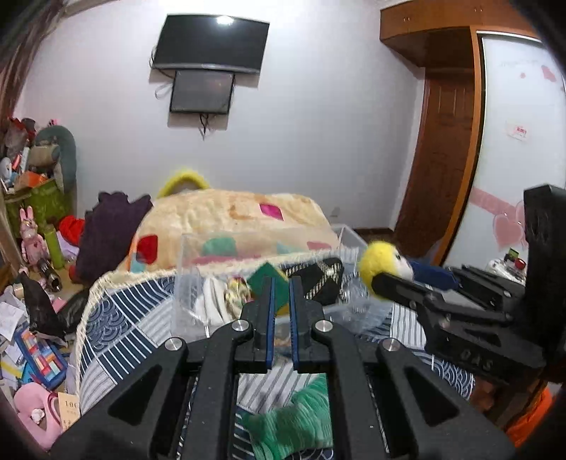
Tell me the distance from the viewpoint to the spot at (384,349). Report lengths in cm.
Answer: 6.5cm.
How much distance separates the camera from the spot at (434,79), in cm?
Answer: 149.2cm.
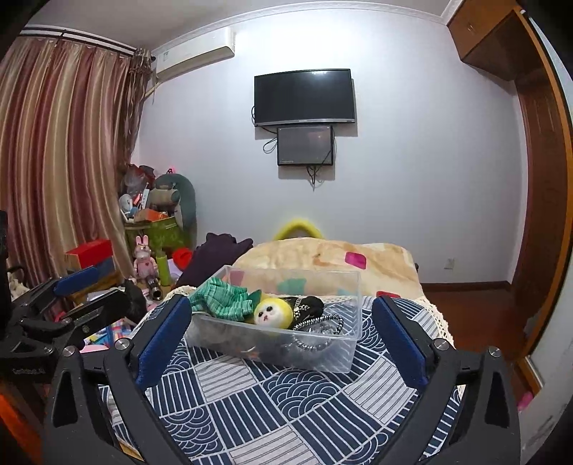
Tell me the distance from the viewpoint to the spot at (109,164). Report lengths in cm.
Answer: 142.1cm.
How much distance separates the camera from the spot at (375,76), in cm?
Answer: 122.6cm.
